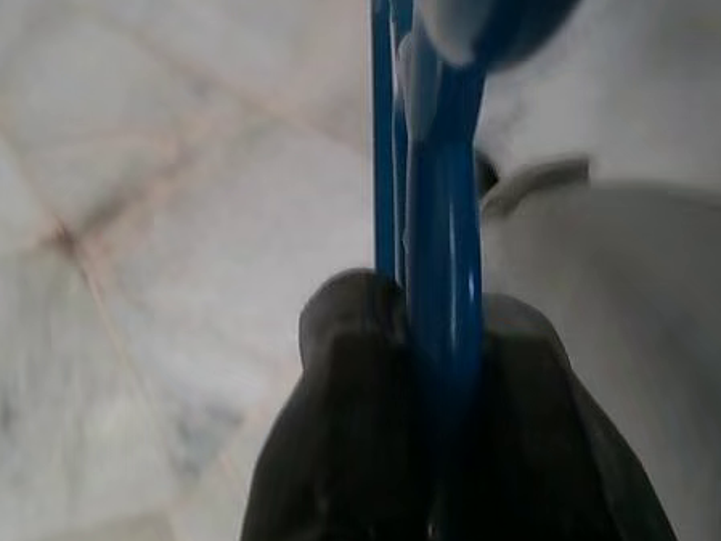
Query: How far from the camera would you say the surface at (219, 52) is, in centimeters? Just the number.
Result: 61.7
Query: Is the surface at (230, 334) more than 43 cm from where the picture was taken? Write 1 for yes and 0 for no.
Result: 1
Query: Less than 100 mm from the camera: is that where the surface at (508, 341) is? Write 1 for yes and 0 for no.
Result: 1
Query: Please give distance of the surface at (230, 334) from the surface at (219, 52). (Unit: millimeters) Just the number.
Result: 282
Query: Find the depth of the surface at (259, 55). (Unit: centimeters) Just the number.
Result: 61.4
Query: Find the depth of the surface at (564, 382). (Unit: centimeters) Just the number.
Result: 6.9
